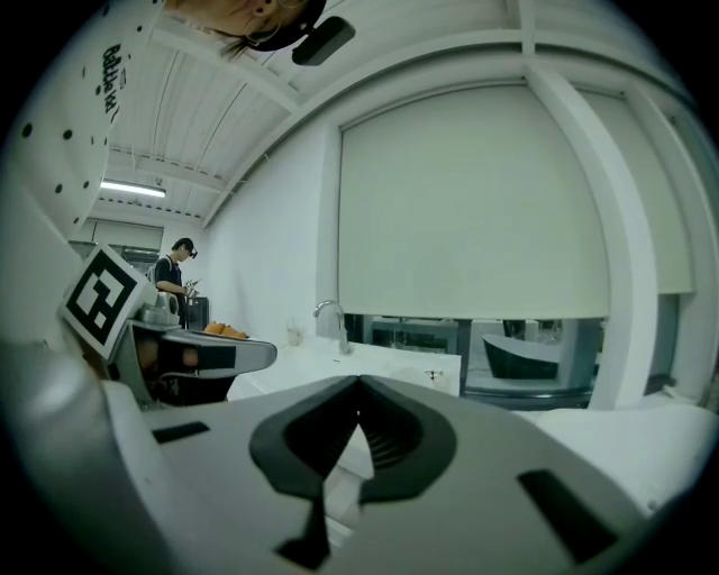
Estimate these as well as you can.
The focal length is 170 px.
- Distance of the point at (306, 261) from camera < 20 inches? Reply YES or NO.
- NO
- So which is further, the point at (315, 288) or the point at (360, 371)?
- The point at (315, 288)
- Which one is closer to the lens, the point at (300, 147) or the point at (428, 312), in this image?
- The point at (428, 312)
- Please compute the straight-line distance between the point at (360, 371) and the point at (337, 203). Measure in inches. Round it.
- Approx. 43 inches
